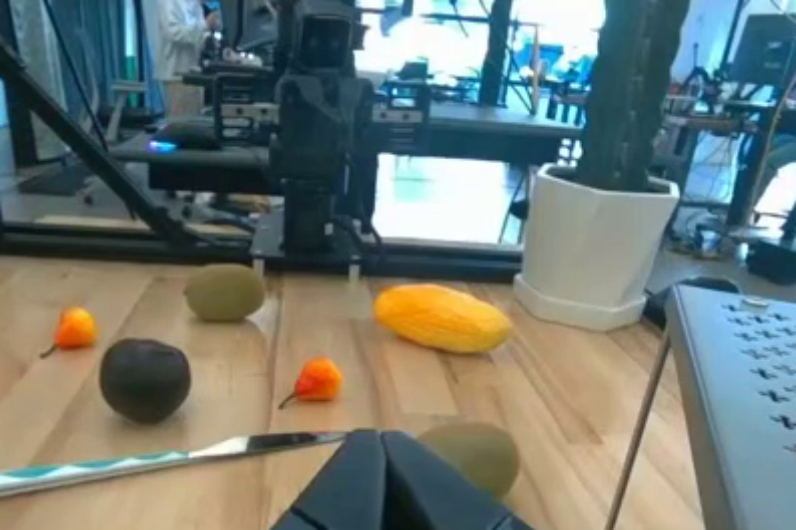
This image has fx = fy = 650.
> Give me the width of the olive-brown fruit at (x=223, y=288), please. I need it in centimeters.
5 centimeters.
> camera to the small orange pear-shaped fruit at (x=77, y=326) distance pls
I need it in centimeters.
52 centimeters.
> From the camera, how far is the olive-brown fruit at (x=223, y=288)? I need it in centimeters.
58 centimeters.
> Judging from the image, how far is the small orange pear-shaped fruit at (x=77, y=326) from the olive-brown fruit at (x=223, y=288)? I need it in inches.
5 inches.
